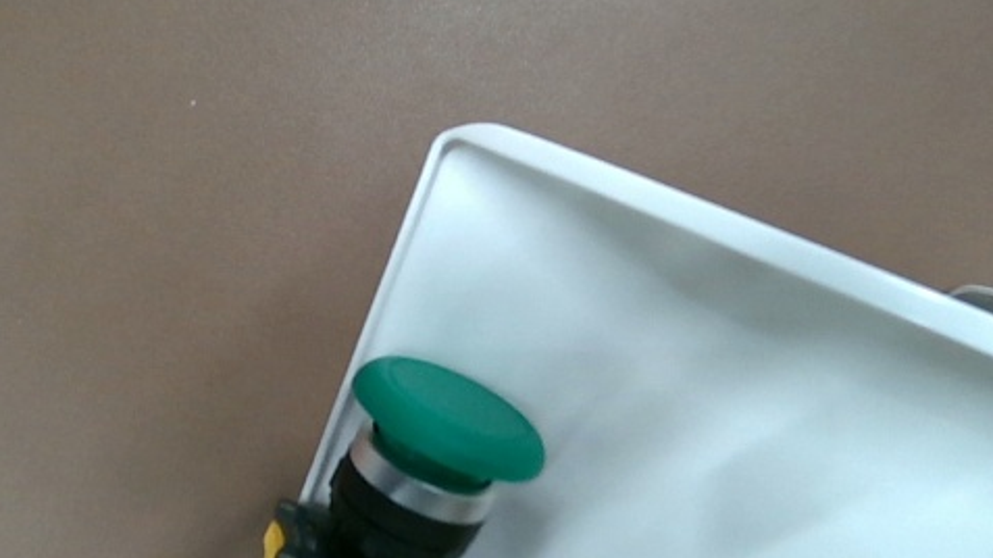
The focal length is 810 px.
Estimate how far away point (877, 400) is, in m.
0.167
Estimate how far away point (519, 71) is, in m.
0.230
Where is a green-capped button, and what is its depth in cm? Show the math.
Pixel: (446, 429)
Edge pixels: (354, 383), (536, 475)
Apparent span = sqrt((536 - 354)^2 + (475 - 383)^2) = 204 px
Physical span: about 4.3 cm
Distance = focal length * physical span / apparent span = 810 * 4.3 / 204 = 17.1 cm
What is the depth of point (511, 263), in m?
0.178
